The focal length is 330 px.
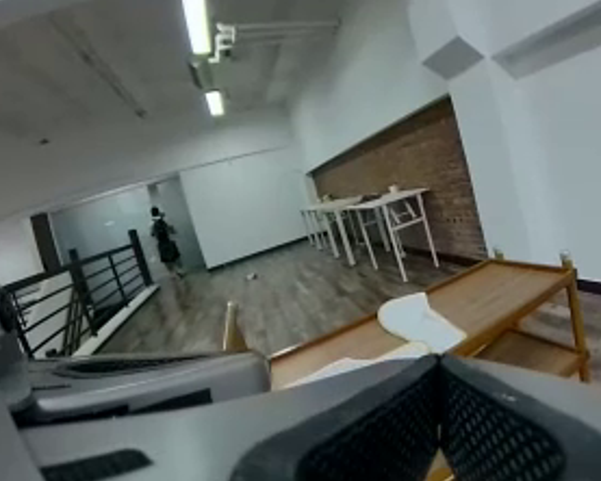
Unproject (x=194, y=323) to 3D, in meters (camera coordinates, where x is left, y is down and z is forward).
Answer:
(1.173, 0.896, 3.807)

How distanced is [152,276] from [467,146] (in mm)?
6185

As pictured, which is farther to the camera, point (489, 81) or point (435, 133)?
point (435, 133)

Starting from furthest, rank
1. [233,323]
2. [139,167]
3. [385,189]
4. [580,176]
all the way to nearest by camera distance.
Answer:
[139,167] > [385,189] > [580,176] > [233,323]

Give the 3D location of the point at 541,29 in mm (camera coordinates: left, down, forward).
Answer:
(-1022, -989, 1029)

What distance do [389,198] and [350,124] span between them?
1.383 metres

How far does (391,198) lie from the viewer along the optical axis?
2.841 m

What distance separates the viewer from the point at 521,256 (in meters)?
1.619

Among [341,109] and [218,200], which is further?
[218,200]

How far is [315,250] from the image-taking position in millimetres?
5770

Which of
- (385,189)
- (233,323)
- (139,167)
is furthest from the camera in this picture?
(139,167)

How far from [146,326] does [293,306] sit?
2.265 meters

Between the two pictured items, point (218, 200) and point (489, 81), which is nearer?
point (489, 81)

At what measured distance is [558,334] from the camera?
1.215m

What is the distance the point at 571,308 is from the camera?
1.868 ft

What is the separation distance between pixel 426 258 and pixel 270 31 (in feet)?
9.710

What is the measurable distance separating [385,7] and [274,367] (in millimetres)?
2824

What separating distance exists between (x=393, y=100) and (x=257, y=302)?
8.380 ft

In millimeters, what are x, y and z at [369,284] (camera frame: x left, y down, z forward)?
(-628, 426, 3082)

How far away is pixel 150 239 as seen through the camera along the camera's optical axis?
6480mm

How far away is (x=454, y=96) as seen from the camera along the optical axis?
177.4 centimetres

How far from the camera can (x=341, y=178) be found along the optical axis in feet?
16.716

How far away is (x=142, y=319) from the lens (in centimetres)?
484.1
